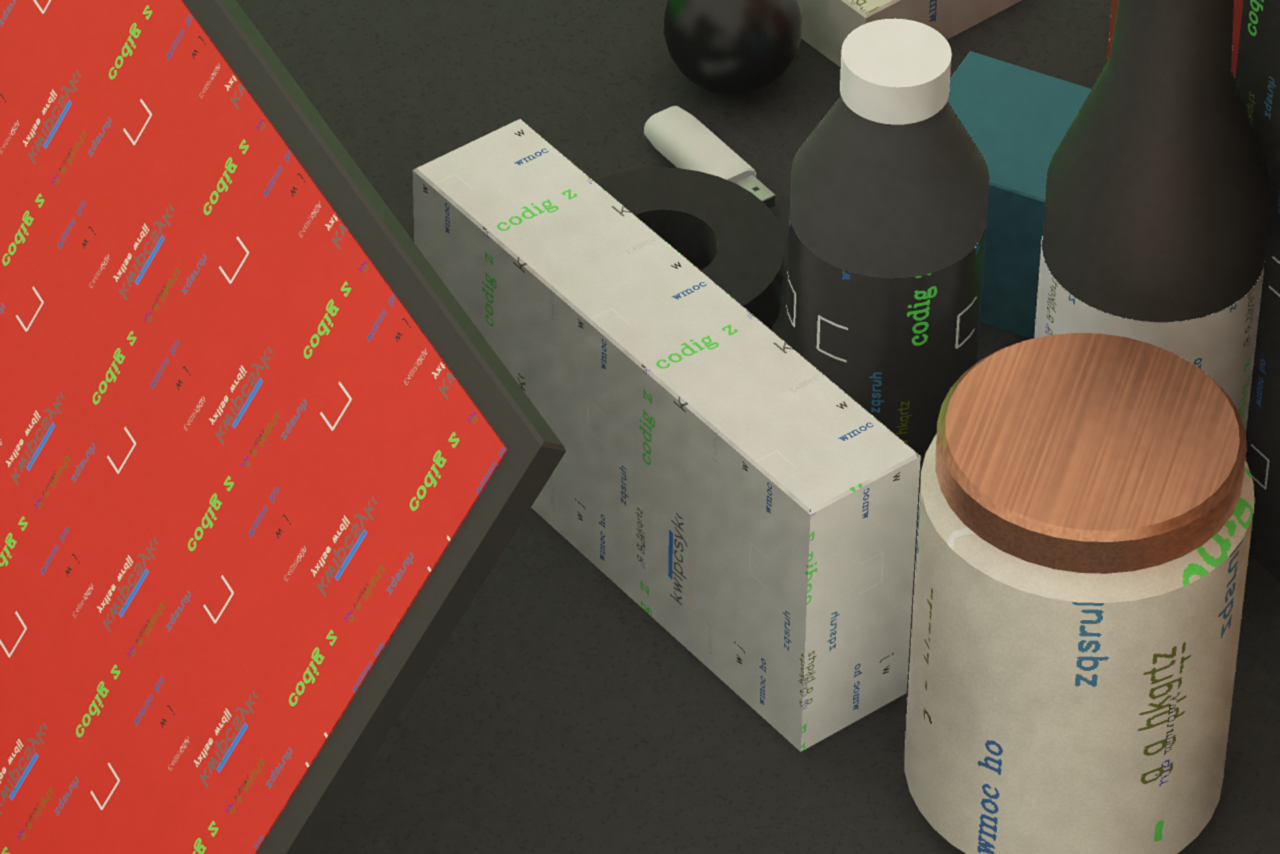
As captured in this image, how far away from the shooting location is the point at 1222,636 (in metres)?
1.462

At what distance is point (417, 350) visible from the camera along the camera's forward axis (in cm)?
138.3

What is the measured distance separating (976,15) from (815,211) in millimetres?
237

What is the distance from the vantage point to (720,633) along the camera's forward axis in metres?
1.548

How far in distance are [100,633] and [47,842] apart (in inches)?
2.21

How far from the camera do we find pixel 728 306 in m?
1.539

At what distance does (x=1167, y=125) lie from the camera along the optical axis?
146.9 cm

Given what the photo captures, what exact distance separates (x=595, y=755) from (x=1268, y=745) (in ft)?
0.604

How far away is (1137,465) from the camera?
143.6 cm

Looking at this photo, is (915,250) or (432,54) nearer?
(915,250)

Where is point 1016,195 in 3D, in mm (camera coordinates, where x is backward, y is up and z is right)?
(-1634, 67, 109)

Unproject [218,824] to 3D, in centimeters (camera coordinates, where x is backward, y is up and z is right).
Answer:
(-141.3, -10.0, -10.6)

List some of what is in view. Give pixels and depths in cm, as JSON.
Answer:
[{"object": "box", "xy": [685, 437], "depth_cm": 151.8}, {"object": "jar", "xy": [1077, 600], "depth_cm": 142.8}]

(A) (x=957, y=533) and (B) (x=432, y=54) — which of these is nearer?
(A) (x=957, y=533)

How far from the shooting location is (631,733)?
60.82 inches

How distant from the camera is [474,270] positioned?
1577 millimetres

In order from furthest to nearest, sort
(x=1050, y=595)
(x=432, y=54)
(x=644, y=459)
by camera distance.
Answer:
(x=432, y=54) > (x=644, y=459) > (x=1050, y=595)

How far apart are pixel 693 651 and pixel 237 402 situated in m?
0.189
